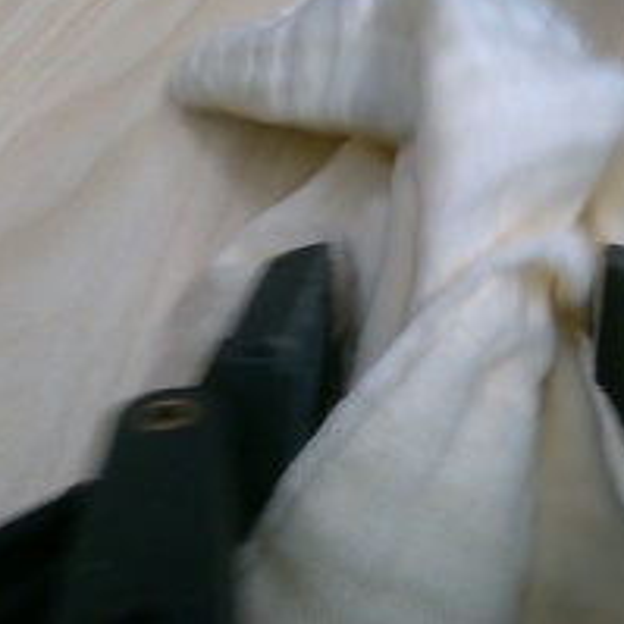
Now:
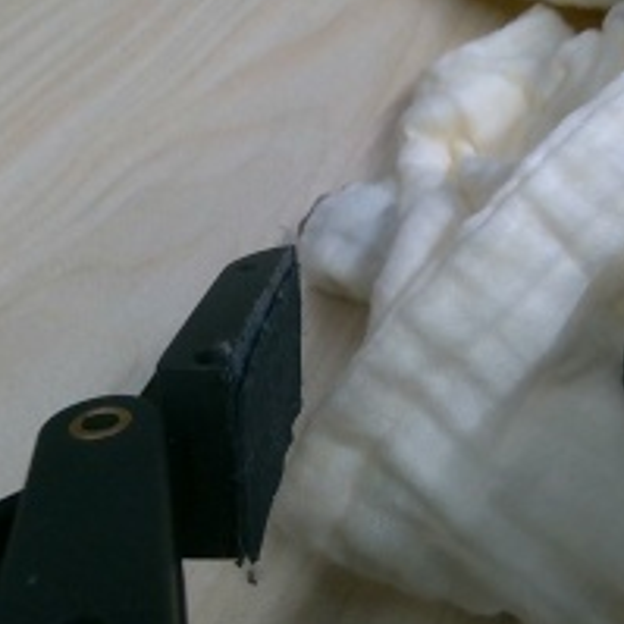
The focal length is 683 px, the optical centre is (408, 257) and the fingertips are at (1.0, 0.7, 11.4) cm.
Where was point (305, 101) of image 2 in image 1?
[55, 303]
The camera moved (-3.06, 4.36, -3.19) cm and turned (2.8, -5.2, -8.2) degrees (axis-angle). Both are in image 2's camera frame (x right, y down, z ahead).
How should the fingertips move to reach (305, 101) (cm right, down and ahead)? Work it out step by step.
Same point in image 1: (55, 303)
Lens distortion: small
With the camera's turn undone = (55, 303) rotated by (-2.8, 5.2, 8.2) degrees = (124, 289)
Shift in y = 289 - 101 = 188 px
Pixels from centre = 289 - 257 = 32 px
Depth = (focal length × move down - pixels from centre × move ahead) / shift = (683 × 4.36 - 32 × (-3.19)) / 188 = (2977.88 - (-102.08)) / 188 = 3079.96 / 188 = 16.4 cm
Right of the camera = (x - centre x) × depth / focal length = (305 - 408) × 16.4 / 683 = -2.5 cm
Down from the camera = (y - centre y) × depth / focal length = (101 - 257) × 16.4 / 683 = -3.7 cm
From the fingertips = (right, down, depth) - fingertips = (-2.5, -3.7, 16.4) - (1.0, 0.7, 11.4) = (-3.5, -4.4, 5.0) cm
If I closed now, would that point be between the fingertips? no
